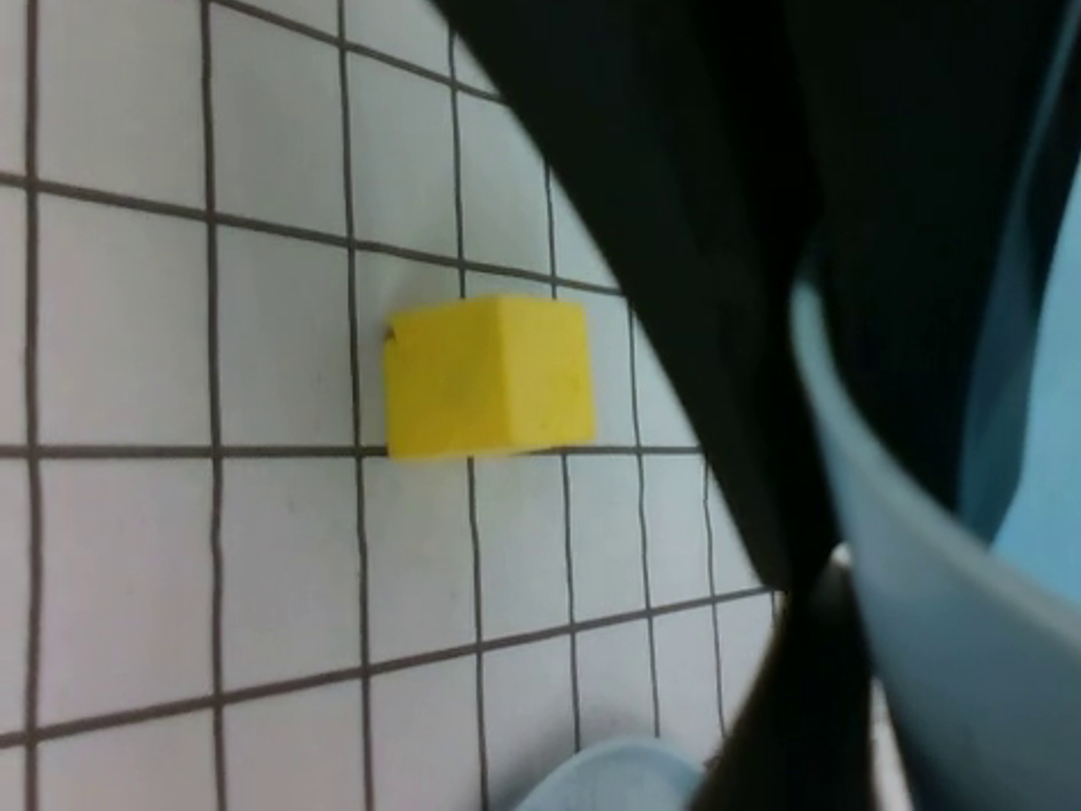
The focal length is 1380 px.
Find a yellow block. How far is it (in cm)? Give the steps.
Pixel: (486, 374)
Edge pixels: (481, 299), (492, 452)
Size in pixels = sqrt((492 - 481)^2 + (452 - 299)^2) = 153 px
Real size: about 3.3 cm
Depth = focal length * real size / size in pixels = 1380 * 3.3 / 153 = 29.8 cm
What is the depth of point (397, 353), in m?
0.31
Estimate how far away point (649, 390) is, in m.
0.40
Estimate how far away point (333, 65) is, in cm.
30.4
